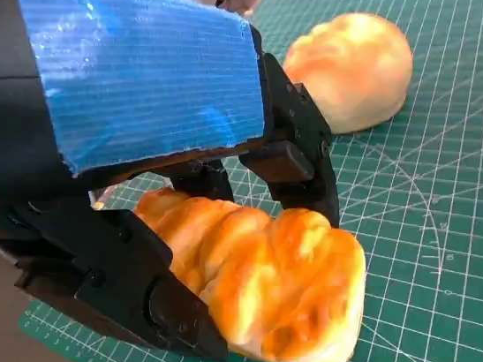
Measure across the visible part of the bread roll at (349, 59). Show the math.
Actual size ≈ 6.8 cm
Opposite edges: (320, 24), (394, 115)
Size in pixels = √((394 - 320)² + (115 - 24)²) = 117 px
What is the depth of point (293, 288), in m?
0.11
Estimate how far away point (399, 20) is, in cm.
26.7
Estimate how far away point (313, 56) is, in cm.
19.1
